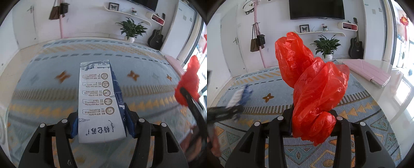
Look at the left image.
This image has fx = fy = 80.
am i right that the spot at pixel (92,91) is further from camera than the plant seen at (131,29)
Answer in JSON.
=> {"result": false}
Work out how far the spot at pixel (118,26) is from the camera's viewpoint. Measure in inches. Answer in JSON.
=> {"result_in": 47.2}
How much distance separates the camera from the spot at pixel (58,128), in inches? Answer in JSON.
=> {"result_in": 2.3}
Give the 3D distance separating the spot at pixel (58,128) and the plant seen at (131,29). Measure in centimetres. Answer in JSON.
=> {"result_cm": 144.2}
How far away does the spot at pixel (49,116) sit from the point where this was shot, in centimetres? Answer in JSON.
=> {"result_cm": 12.4}
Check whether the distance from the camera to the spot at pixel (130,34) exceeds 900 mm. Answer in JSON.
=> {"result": true}
